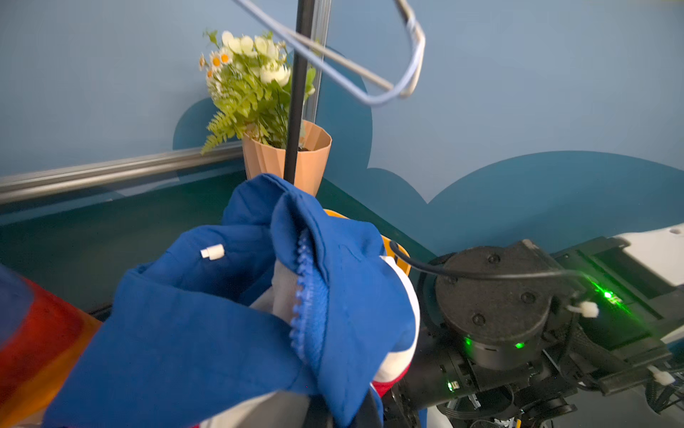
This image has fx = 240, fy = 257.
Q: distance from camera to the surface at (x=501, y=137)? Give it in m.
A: 0.488 meters
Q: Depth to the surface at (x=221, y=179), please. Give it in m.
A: 0.616 meters
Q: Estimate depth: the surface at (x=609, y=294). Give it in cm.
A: 13.9 centimeters
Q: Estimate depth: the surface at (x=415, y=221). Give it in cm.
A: 67.0 centimeters
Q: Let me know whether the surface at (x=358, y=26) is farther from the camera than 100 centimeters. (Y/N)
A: N
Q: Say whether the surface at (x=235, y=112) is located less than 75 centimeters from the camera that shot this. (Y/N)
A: Y
